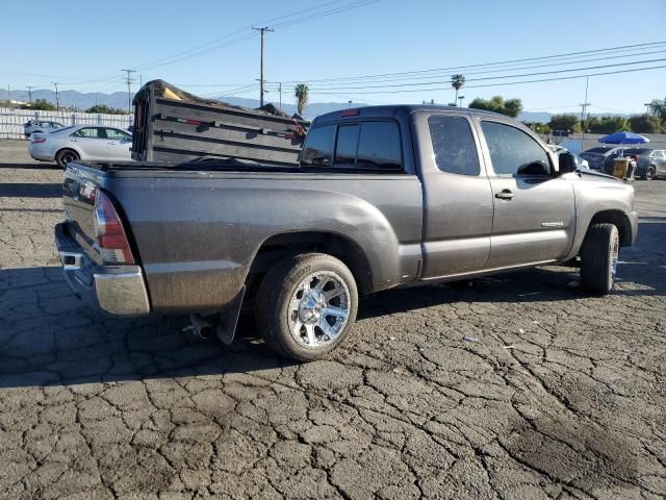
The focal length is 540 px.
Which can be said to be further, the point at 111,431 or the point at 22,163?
the point at 22,163

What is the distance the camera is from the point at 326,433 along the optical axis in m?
3.03

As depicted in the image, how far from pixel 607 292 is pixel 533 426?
3276mm

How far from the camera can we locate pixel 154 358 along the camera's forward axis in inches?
156

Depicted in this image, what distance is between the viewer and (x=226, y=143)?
938 cm

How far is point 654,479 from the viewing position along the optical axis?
2699mm

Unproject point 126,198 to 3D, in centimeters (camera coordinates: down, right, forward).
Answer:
(-29, -118, 308)

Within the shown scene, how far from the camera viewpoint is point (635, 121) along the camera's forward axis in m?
66.6

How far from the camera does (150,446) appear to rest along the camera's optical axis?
2.86m

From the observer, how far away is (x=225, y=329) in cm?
367

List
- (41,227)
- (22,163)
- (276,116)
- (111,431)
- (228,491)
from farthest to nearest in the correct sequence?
(22,163)
(276,116)
(41,227)
(111,431)
(228,491)

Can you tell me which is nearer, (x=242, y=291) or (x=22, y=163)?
(x=242, y=291)

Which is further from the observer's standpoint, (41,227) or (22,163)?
(22,163)

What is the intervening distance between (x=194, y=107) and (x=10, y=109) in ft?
151

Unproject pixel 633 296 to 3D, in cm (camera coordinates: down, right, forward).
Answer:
(51, 332, 598)

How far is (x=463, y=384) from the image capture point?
3.68 meters

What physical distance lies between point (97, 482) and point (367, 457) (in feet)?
4.33

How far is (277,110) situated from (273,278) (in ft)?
23.8

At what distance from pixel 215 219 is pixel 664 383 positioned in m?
3.28

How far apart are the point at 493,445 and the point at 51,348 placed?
10.4 feet

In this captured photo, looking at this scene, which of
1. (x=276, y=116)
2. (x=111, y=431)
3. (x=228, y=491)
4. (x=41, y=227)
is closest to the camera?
(x=228, y=491)

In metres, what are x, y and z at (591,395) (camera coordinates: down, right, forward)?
(0.96, 1.72, 3.59)

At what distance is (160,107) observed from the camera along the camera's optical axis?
8789 millimetres
